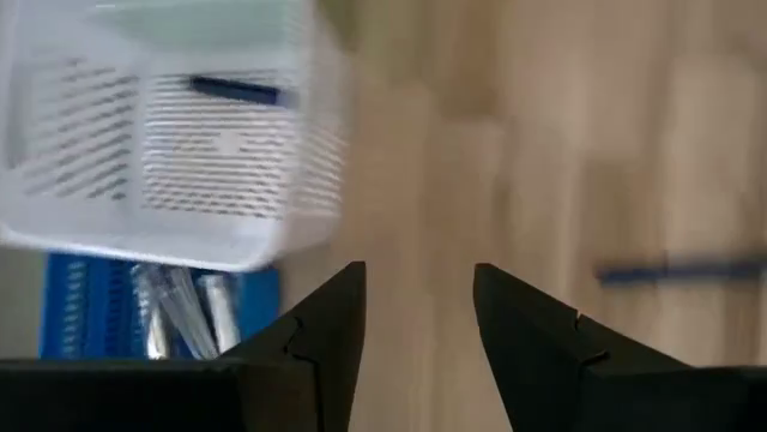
how far ahead of the gripper tips is the white basket @ <158, 173> along its axis about 18.6 centimetres
how far ahead of the gripper tips is the blue bin @ <91, 325> along its axis about 12.9 centimetres
Determine the left-right offset of the white basket @ <158, 173> from the fingertips. left: 18.1 centimetres
